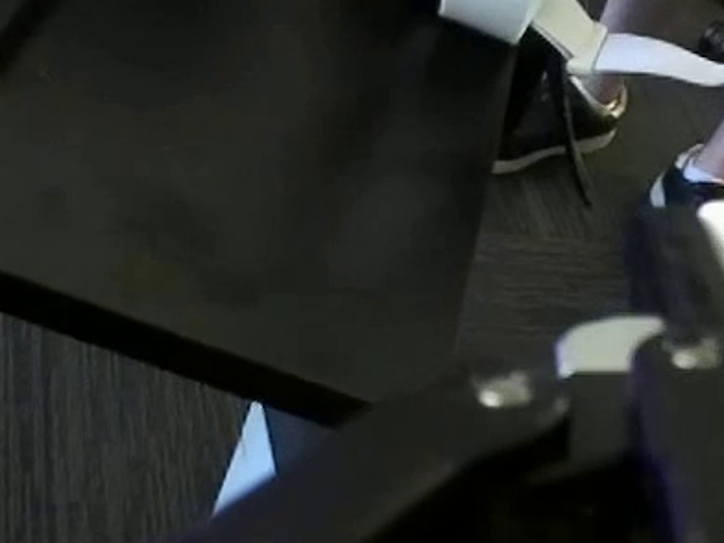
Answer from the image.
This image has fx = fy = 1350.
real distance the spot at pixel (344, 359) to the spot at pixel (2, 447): 915 mm.
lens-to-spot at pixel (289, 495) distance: 109 mm.
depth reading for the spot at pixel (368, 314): 391 mm.
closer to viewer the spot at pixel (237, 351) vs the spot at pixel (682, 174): The spot at pixel (237, 351).
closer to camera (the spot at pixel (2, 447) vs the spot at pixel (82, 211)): The spot at pixel (82, 211).
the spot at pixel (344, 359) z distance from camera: 377 mm.
